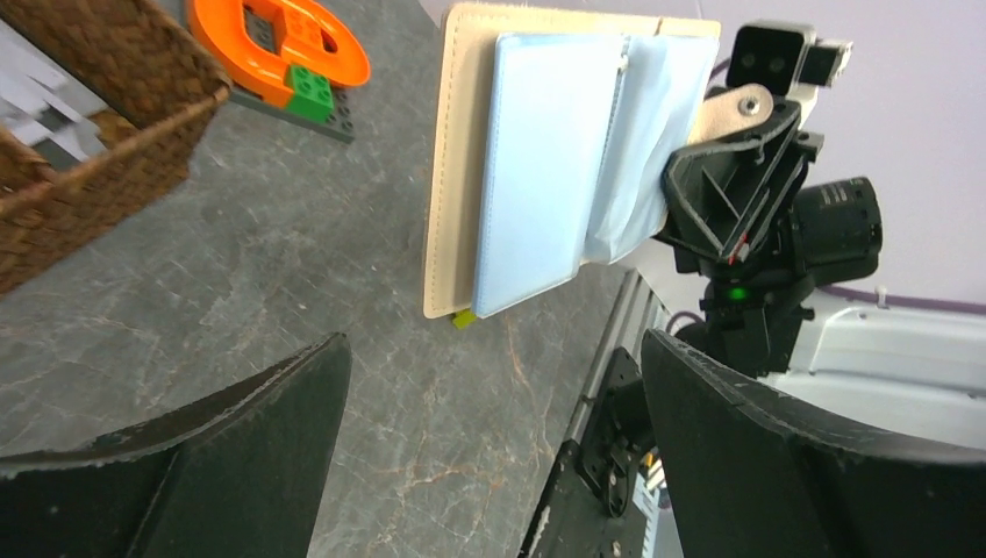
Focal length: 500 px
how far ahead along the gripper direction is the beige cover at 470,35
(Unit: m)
0.056m

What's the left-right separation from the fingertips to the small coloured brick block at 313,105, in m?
0.138m to the left

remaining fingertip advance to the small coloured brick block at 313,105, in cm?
26.3cm

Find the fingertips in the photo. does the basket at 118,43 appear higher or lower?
Higher

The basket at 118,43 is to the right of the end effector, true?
No

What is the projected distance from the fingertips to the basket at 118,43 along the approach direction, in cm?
18.3cm

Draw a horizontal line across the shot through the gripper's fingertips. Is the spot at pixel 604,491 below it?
Yes

